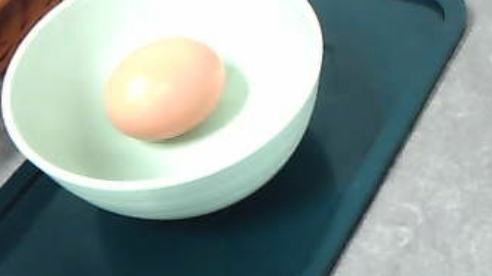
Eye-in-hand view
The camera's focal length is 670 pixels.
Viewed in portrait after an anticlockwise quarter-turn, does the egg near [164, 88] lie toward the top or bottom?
bottom
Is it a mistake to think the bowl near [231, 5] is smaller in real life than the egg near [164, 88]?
yes
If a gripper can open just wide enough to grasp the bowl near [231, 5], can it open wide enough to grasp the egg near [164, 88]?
yes
